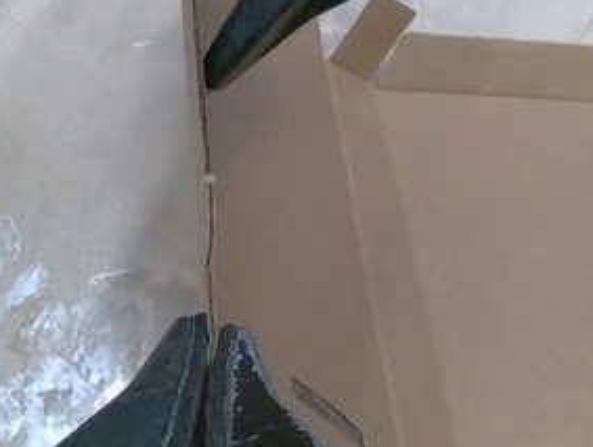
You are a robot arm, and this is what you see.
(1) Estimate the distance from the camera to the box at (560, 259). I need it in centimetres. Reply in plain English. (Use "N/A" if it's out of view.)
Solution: That's 35.4 centimetres.
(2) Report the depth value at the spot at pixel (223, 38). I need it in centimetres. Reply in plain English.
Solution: Depth: 17.7 centimetres.
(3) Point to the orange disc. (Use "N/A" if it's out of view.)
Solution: N/A
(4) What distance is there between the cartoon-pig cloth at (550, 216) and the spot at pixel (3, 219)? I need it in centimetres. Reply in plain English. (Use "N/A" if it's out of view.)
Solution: N/A
